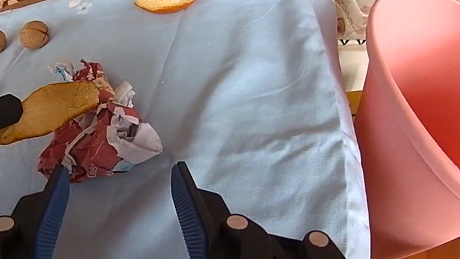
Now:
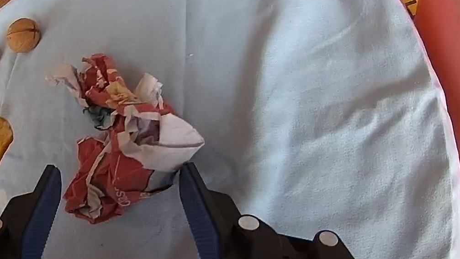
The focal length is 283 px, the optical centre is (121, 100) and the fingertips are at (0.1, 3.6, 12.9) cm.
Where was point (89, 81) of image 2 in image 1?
[81, 76]
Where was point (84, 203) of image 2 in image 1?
[56, 165]
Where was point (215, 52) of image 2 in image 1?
[180, 83]
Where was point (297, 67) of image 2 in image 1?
[237, 105]
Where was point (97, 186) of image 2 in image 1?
[73, 156]
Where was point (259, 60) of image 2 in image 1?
[210, 94]
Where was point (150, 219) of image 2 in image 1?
[101, 188]
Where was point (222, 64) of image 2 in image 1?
[183, 92]
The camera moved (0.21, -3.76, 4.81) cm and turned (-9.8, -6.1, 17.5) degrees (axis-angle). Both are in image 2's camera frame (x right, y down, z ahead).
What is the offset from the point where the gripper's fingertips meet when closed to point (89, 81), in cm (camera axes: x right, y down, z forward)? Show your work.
Match in image 1: (81, 76)
Lens distortion: small
Corrected for the turn = (81, 76) rotated by (9.8, 6.1, -17.5) degrees = (97, 36)
Shift in y = 36 - 81 = -45 px
Pixels from centre = 36 - 100 = -64 px
Depth = (focal length · move down - pixels from centre · move ahead) / shift = (283 · (-3.76) - (-64) · 4.81) / (-45) = (-1064.08 - (-307.84)) / (-45) = -756.24 / (-45) = 16.8 cm
Right of the camera = (x - centre x) · depth / focal length = (89 - 121) · 16.8 / 283 = -1.9 cm
Down from the camera = (y - centre y) · depth / focal length = (81 - 100) · 16.8 / 283 = -1.1 cm
Offset = (right, down, depth) - fingertips = (-1.9, -1.1, 16.8) - (0.1, 3.6, 12.9) = (-2.0, -4.7, 3.9) cm
Between the fingers? no
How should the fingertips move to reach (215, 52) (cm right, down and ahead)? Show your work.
Match in image 1: (180, 83)
Lens distortion: small
Corrected for the turn = (180, 83) rotated by (9.8, 6.1, -17.5) degrees = (198, 10)
Shift in y = 10 - 52 = -42 px
Pixels from centre = 10 - 100 = -90 px
Depth = (focal length · move down - pixels from centre · move ahead) / shift = (283 · (-3.76) - (-90) · 4.81) / (-42) = (-1064.08 - (-432.9)) / (-42) = -631.18 / (-42) = 15.0 cm
Right of the camera ≈ 5.2 cm
Down from the camera ≈ -2.6 cm
Offset = (right, down, depth) - fingertips = (5.2, -2.6, 15.0) - (0.1, 3.6, 12.9) = (5.1, -6.2, 2.1) cm
Between the fingers? no
